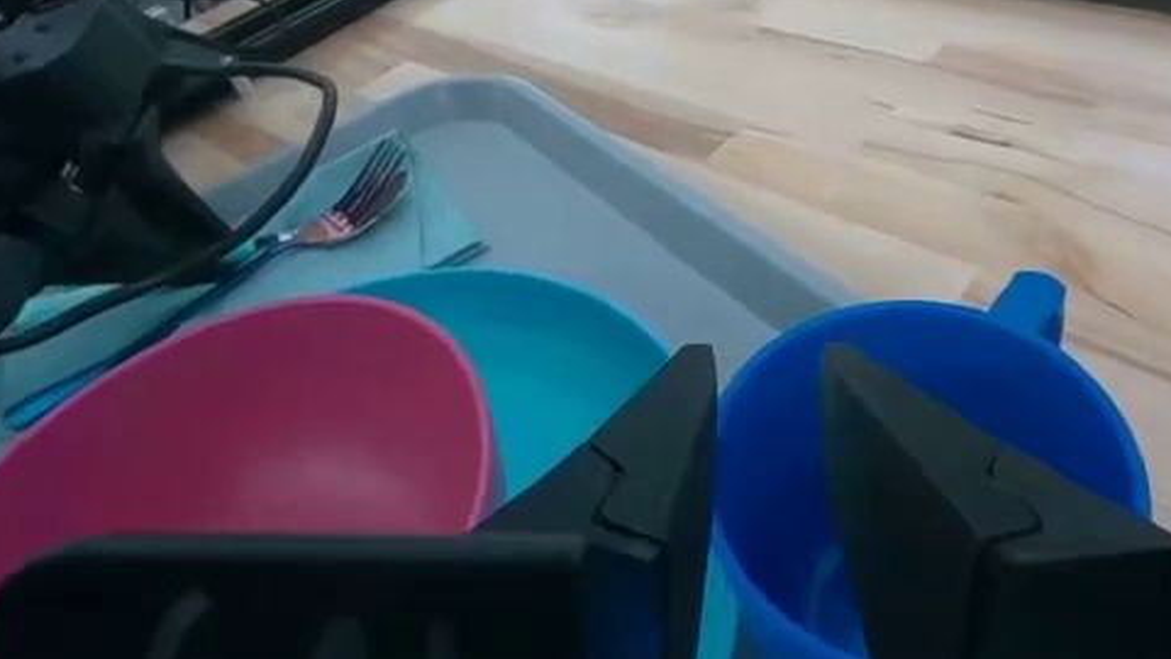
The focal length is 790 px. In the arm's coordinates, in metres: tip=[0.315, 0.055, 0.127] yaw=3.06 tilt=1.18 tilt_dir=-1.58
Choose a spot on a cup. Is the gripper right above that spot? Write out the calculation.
Cup: pixel (1064, 421)
Going straight down, the gripper lands: below the image
Gap right in the image ≈ 0.061 m
Gap up in the image ≈ 0.031 m
Image right, in the arm's axes = (cos(yaw), sin(yaw)) = (cos(3.06), sin(3.06)) = (-0.997, 0.082)
Image up, in the arm's axes = (-sin(yaw), cos(yaw)) = (-0.082, -0.997)
Move = gap right · image right + gap up · image up = 0.061 · (-0.997, 0.082) + 0.031 · (-0.082, -0.997) = (-0.063, -0.026) m
Target = tip + move = (0.315, 0.055) + (-0.063, -0.026) = (0.252, 0.029) m
Distance to move = √((-0.063)² + (-0.026)²) = 0.068 m
Lined up (within 0.02 m)? 0.068 ≥ 0.02, so no
